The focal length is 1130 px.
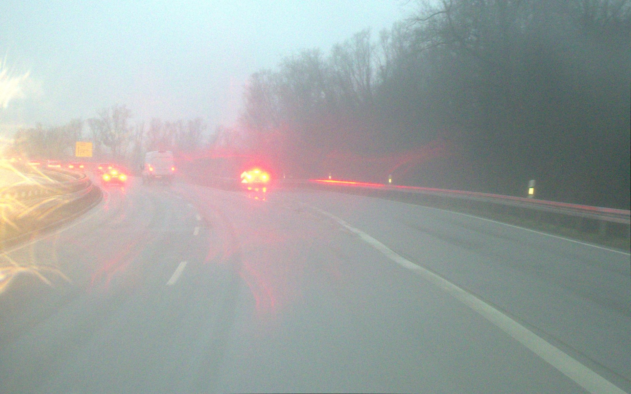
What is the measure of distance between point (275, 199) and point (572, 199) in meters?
41.9

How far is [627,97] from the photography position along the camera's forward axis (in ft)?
116

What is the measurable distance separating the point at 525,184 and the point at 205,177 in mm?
42250

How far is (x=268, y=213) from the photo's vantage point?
74.0m

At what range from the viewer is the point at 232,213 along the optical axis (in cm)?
7390

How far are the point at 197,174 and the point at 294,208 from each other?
676 cm

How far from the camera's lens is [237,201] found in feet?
243

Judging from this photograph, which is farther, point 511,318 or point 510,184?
point 510,184

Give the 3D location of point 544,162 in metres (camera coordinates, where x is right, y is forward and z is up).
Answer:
(6.91, 33.67, 0.92)

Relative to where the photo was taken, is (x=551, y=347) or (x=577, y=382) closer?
(x=577, y=382)

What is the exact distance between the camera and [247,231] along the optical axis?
2911 inches

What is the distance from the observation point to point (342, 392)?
801cm

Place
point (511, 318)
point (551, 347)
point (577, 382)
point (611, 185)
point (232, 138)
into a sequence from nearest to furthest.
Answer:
point (577, 382) → point (551, 347) → point (511, 318) → point (611, 185) → point (232, 138)

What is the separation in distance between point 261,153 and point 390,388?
66.0 meters

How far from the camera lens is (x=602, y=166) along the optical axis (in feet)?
124

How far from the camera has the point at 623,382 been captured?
27.0ft

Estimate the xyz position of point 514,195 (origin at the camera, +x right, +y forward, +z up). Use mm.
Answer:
(6025, 33809, -89)

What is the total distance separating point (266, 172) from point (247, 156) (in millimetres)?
1640

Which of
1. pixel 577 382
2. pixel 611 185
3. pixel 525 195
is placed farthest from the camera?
pixel 611 185

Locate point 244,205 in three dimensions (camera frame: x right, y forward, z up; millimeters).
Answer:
(-4518, 73917, -796)

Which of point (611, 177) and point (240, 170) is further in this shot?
point (240, 170)

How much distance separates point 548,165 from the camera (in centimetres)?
3370

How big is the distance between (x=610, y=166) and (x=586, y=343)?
28.9 meters
